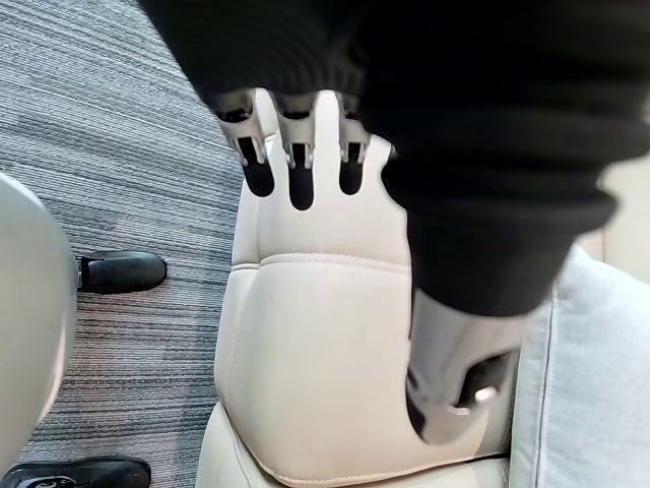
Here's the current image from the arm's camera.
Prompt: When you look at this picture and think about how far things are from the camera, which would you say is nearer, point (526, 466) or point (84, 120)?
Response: point (526, 466)

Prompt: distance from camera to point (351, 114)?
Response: 13.0 cm

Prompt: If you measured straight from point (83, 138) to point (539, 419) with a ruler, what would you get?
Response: 74.1 cm

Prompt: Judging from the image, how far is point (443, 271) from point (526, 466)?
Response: 35.6 cm

